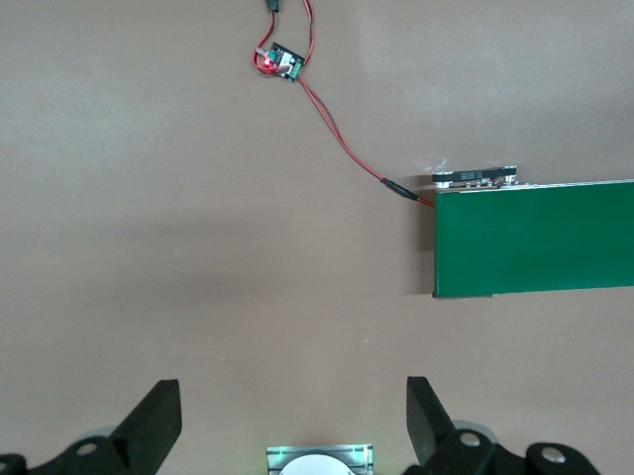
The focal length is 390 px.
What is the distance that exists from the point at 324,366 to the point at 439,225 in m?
0.313

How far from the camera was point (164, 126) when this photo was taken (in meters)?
0.560

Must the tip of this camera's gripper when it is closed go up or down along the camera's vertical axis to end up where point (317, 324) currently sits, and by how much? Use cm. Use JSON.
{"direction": "down", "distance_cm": 7.4}

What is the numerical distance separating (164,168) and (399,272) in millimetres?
395

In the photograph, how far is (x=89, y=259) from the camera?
2.019ft

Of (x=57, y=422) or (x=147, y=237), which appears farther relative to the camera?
(x=57, y=422)

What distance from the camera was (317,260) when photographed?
60.8cm

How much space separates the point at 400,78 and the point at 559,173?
0.275m

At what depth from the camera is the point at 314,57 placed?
53.3 centimetres

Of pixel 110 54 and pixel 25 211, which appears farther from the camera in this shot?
pixel 25 211

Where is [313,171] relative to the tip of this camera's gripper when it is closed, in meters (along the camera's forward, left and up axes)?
(0.409, -0.001, 0.167)

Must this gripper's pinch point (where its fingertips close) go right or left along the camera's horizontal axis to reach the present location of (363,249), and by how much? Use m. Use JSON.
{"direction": "right", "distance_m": 0.077}

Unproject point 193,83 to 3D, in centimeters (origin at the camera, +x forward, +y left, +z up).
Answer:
(54.5, 18.0, 22.6)

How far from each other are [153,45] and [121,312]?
0.419m

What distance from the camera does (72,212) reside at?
0.596 m

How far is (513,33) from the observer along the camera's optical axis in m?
0.518

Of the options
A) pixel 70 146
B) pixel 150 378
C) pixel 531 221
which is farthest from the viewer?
pixel 150 378

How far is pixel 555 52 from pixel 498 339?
43.9 centimetres

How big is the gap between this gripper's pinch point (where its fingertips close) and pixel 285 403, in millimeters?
561

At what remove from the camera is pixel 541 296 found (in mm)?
614

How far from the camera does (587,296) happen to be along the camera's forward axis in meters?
0.612

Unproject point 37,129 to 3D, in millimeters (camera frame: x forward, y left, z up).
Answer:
(565, 420, 168)

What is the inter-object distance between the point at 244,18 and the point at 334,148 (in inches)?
8.47

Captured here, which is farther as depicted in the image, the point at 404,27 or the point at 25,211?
the point at 25,211

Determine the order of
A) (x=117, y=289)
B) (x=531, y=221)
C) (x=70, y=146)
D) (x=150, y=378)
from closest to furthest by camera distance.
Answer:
1. (x=531, y=221)
2. (x=70, y=146)
3. (x=117, y=289)
4. (x=150, y=378)

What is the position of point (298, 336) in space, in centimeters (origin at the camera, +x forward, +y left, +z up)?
(64.2, 3.6, -15.9)

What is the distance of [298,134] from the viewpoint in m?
0.560
